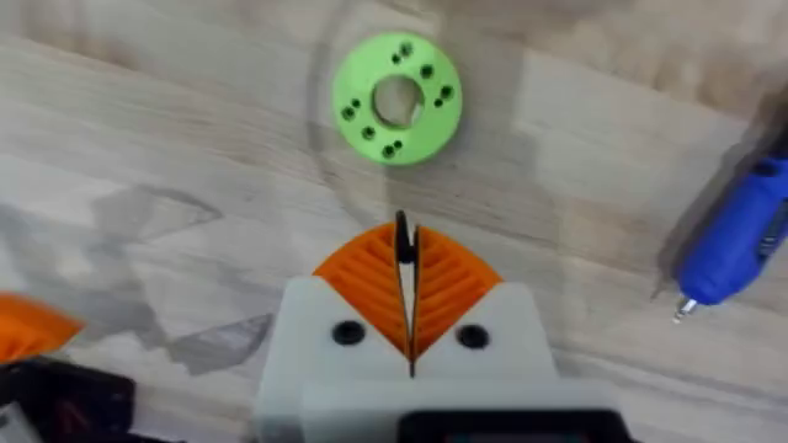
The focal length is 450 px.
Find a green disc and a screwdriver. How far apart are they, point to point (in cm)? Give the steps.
Green disc: at (395, 54), depth ≈ 30.0 cm
Screwdriver: at (743, 235), depth ≈ 32.4 cm
Gap across the image ≈ 27.8 cm
Depth gap = 32.4 - 30.0 = 2.4 cm
Total distance = sqrt(gap across the image^2 + depth gap^2) = sqrt(27.8^2 + 2.4^2) = 27.9 cm
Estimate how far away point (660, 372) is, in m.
0.418
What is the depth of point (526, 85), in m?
0.324
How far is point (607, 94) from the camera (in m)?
0.325
